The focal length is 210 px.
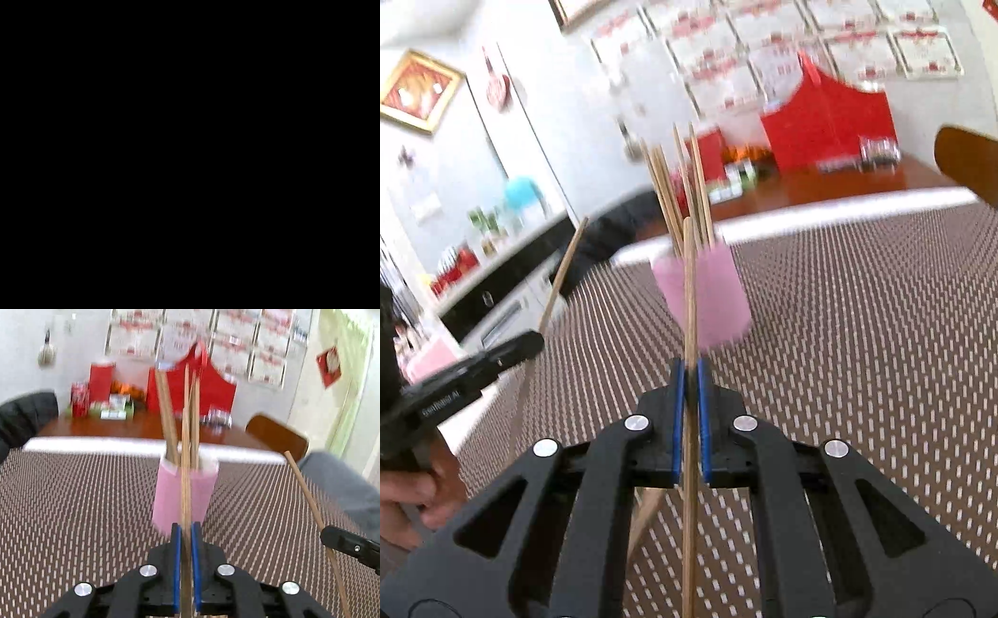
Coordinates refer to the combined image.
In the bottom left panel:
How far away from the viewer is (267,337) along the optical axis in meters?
1.08

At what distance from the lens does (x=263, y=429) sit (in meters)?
1.05

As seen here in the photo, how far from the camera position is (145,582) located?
0.07 m

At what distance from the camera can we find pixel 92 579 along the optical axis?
0.20 m

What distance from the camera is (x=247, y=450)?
27.73 inches

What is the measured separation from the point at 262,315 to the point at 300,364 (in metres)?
0.46

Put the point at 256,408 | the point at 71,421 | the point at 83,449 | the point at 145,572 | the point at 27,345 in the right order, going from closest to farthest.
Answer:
the point at 145,572, the point at 83,449, the point at 71,421, the point at 27,345, the point at 256,408

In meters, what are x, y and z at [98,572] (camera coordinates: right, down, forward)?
(-0.110, 0.131, 0.210)

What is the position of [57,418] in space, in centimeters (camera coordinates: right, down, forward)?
(-48.6, -17.3, 65.1)

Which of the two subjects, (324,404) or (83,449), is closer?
(83,449)

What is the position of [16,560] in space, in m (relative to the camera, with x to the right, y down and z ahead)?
(-0.223, 0.121, 0.176)

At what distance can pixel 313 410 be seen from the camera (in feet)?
5.14

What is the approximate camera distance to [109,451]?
0.49 meters

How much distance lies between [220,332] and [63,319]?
85.8cm

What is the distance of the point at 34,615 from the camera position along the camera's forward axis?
0.13 metres

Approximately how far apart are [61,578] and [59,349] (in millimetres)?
1112

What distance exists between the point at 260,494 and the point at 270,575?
0.741 feet

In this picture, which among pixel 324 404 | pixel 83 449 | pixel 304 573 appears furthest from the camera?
pixel 324 404

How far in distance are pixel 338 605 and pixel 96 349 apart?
1276mm

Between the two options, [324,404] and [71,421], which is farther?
[324,404]

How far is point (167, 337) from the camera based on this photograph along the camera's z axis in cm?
95.4

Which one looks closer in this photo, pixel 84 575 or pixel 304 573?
pixel 84 575

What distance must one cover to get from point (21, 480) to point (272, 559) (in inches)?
18.82
